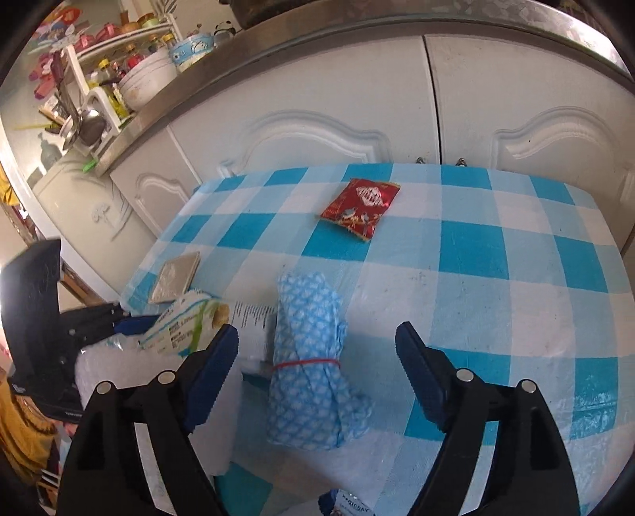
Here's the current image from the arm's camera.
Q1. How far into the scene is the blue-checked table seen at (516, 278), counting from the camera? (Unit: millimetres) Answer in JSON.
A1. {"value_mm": 137}

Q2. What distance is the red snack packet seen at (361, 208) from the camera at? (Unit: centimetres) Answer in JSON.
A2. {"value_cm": 21.3}

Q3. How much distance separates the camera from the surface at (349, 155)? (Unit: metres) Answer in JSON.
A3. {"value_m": 0.299}

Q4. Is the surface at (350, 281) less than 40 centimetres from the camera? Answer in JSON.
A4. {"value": true}

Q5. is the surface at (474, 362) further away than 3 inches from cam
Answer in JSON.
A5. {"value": true}

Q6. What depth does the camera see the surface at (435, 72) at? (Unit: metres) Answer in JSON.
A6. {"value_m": 0.176}

